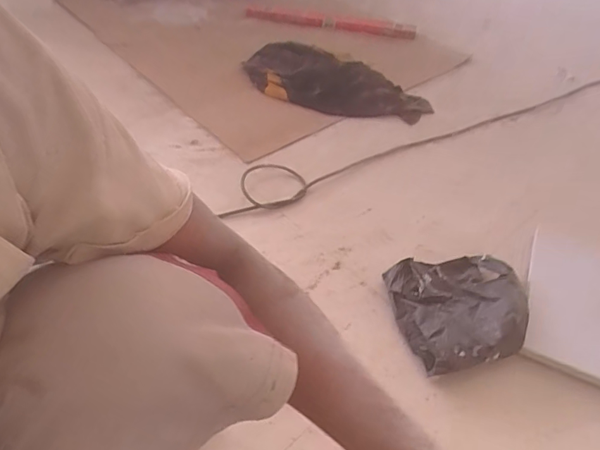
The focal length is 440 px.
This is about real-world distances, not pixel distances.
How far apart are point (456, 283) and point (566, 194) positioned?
16.66 inches

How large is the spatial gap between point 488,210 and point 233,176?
0.57m

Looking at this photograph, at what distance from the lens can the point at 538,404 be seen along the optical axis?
0.67 metres

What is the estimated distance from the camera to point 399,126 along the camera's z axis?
1151 mm

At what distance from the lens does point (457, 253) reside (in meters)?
0.84

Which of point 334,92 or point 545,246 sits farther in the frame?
point 334,92

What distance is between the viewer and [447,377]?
67.0 cm

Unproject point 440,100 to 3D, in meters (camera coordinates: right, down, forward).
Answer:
(0.374, -0.334, 1.176)

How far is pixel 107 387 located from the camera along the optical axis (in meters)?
0.23

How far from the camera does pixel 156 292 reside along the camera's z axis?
0.822ft

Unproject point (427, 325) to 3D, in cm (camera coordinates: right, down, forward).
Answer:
(20.1, 15.8, 69.3)

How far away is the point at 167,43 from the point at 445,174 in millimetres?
1123

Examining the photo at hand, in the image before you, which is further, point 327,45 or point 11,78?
point 327,45

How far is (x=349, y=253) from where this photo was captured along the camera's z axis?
2.735 ft

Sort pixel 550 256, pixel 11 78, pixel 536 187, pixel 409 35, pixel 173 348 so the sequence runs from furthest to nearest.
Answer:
pixel 409 35 > pixel 536 187 > pixel 550 256 > pixel 173 348 > pixel 11 78

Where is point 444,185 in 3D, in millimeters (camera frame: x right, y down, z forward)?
(330, -90, 1007)

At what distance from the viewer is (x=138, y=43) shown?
1.61 metres

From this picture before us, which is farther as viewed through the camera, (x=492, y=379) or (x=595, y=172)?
(x=595, y=172)

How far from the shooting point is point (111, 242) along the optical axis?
26.9 centimetres

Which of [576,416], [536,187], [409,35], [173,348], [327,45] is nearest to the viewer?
[173,348]

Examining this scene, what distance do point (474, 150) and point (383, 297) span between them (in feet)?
1.74

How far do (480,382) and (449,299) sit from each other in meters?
0.13

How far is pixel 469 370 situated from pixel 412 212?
0.37m
